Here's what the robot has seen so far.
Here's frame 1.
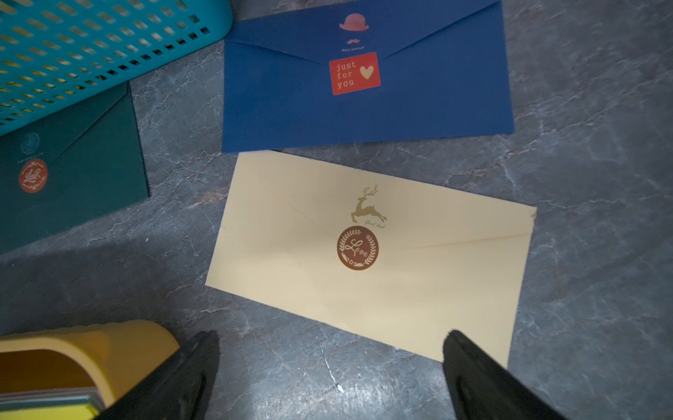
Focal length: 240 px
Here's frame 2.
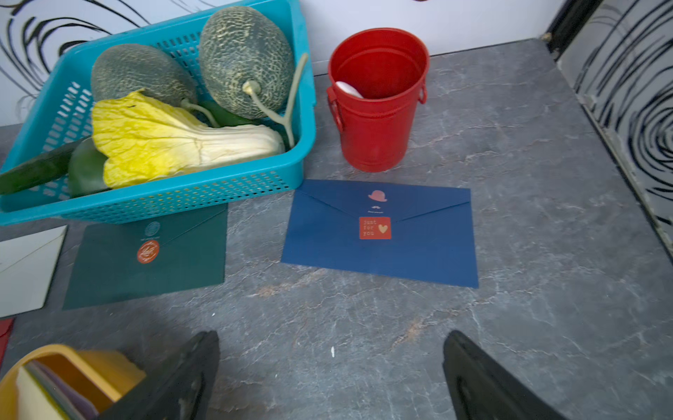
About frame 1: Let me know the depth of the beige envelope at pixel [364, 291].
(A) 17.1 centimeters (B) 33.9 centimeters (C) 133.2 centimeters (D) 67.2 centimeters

(A) 17.1 centimeters

